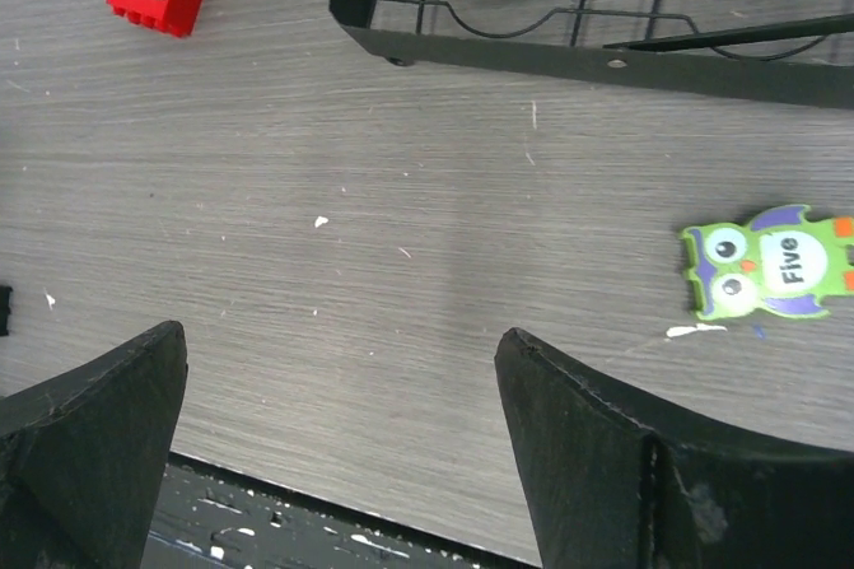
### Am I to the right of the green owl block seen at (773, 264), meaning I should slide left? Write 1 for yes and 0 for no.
0

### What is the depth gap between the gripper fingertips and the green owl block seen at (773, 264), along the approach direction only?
8.8 centimetres in the pointing direction.

